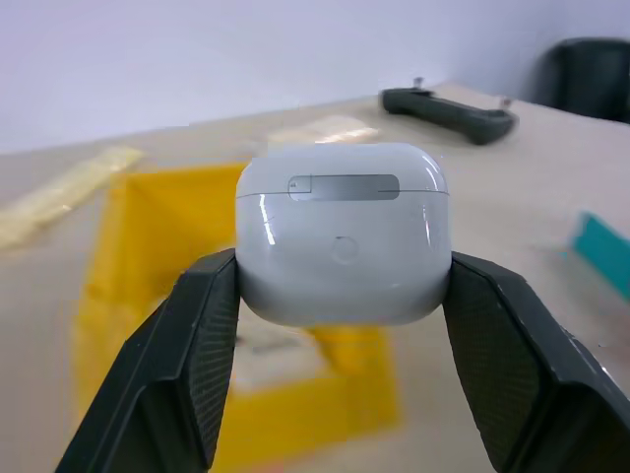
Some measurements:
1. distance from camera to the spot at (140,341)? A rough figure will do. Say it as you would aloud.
Six centimetres.
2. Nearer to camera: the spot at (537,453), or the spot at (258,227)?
The spot at (537,453).
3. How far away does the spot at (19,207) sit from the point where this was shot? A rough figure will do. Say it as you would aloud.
Thirty-nine centimetres.
